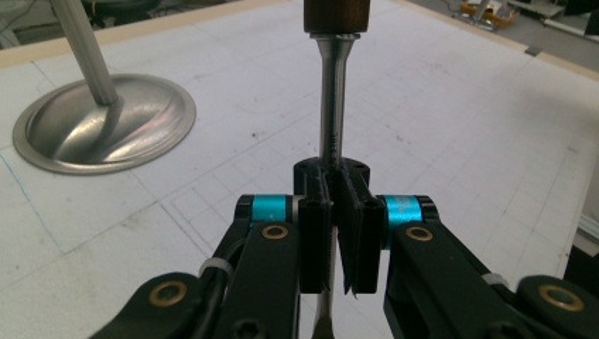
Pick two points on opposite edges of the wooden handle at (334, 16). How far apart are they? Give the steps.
Actual span ≈ 1.8 cm
Opposite edges: (304, 16), (368, 16)
Span in the image = 368 - 304 = 64 px
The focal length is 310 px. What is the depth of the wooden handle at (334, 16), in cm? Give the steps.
Distance from the camera = focal length · actual span / span in the image = 310 · 1.8 / 64 = 8.7 cm
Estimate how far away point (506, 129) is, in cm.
34.8
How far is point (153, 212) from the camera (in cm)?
22.2
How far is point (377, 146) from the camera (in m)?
0.30
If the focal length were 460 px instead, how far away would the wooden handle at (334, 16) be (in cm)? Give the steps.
Distance from the camera = focal length · actual span / span in the image = 460 · 1.8 / 64 = 12.9 cm
